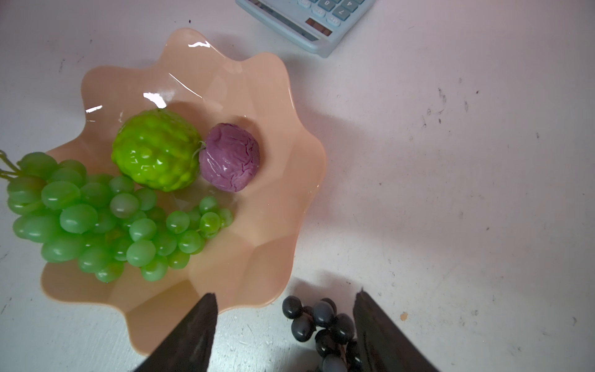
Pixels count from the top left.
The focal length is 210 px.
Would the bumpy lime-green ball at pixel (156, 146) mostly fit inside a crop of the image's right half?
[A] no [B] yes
A
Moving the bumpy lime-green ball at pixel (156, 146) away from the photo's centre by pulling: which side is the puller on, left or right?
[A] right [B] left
B
